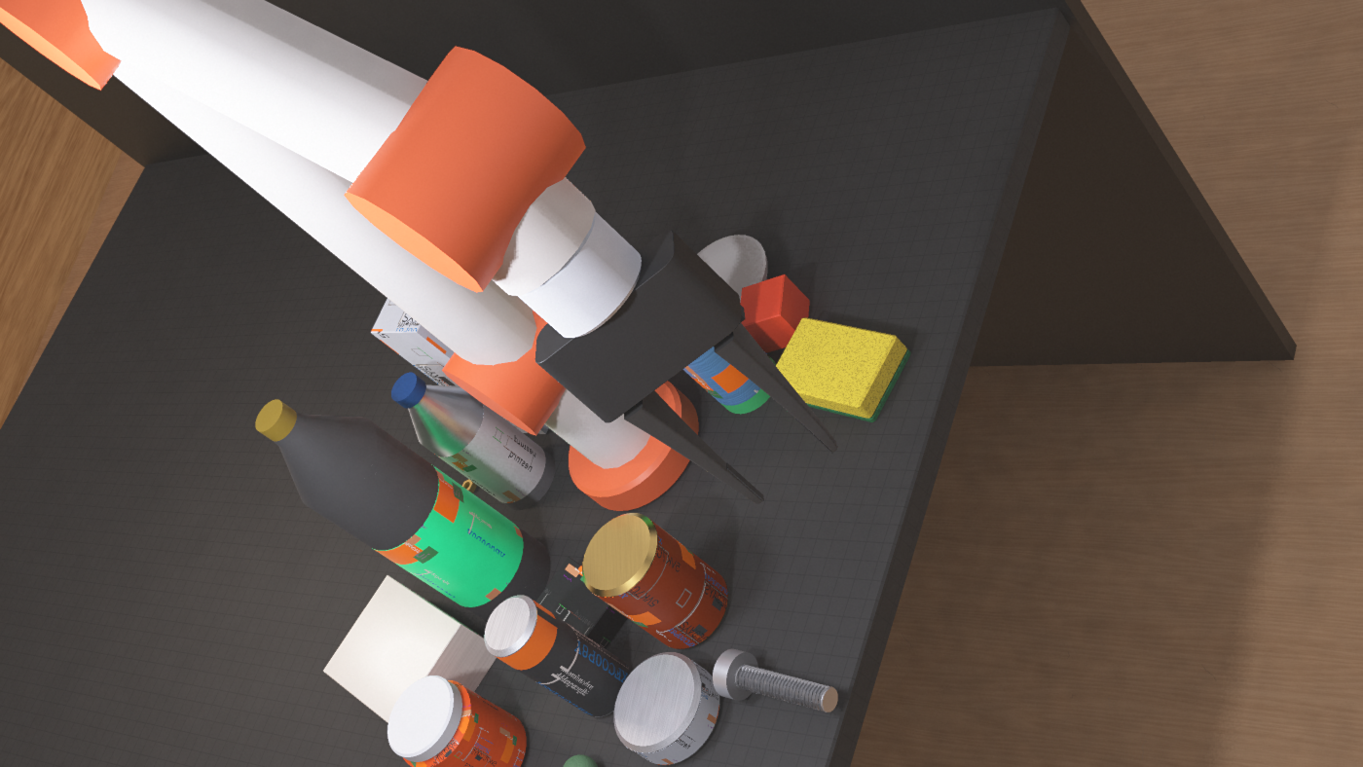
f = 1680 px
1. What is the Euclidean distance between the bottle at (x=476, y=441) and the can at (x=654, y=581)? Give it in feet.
0.9 feet
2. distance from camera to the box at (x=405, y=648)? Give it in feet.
4.9 feet
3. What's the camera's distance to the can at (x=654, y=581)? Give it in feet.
4.3 feet
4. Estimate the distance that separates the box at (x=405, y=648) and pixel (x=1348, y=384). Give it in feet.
3.6 feet
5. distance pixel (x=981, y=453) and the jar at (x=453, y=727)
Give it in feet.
3.2 feet
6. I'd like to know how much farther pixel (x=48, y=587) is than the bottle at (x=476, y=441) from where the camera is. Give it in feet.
1.7 feet
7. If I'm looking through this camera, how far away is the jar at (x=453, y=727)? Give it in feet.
4.5 feet
